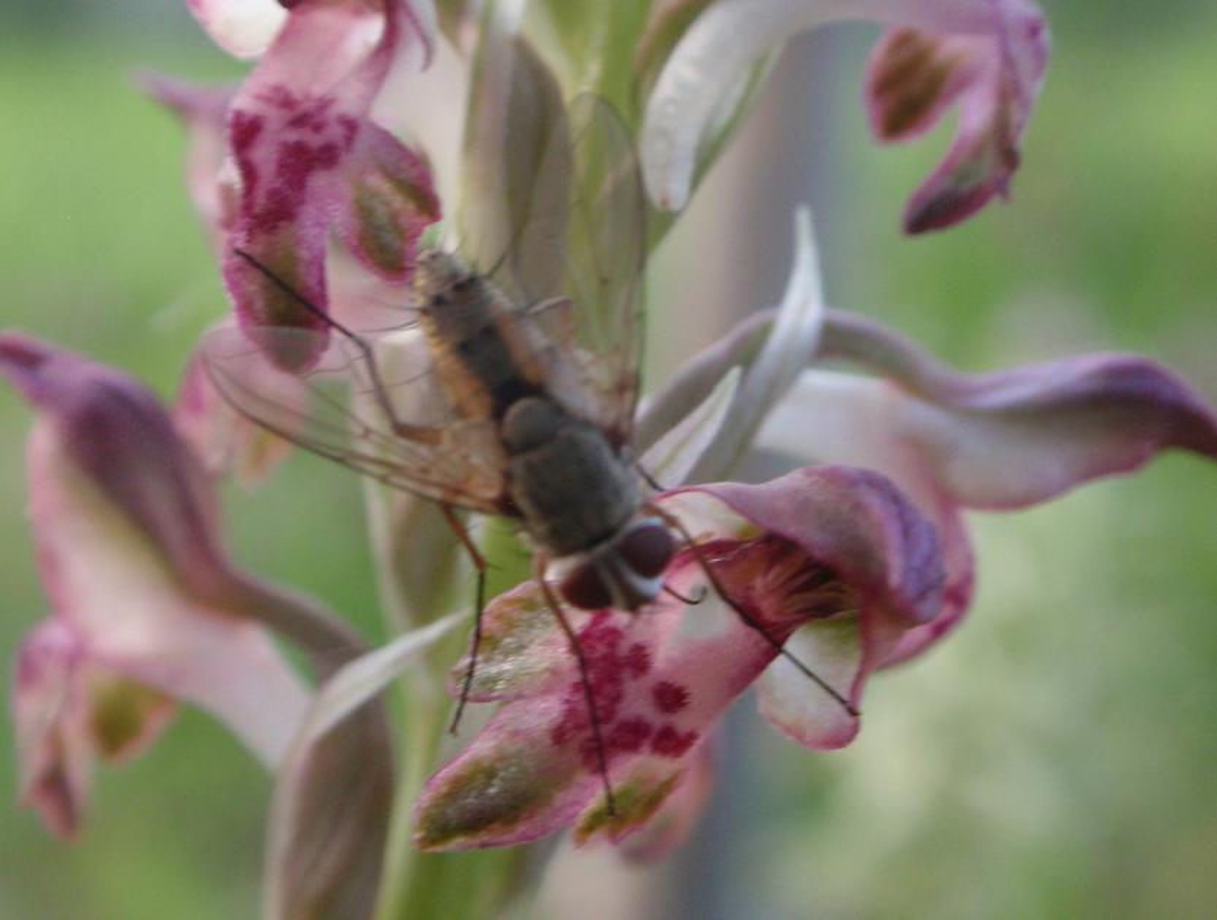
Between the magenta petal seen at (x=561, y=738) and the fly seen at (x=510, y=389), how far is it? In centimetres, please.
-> 0.8 centimetres
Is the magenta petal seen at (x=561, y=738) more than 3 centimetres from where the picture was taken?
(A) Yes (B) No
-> A
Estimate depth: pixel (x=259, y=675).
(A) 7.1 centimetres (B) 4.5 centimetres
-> A
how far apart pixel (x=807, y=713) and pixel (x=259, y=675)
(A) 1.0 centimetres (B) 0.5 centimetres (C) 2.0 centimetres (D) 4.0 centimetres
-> C
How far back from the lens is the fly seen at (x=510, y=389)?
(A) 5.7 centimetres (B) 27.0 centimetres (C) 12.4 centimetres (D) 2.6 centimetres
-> A
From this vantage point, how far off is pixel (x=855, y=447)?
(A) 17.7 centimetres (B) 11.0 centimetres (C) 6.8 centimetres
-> C
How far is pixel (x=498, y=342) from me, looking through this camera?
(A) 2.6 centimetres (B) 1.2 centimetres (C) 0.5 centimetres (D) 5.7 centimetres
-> D
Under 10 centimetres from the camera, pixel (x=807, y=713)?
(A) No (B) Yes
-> B
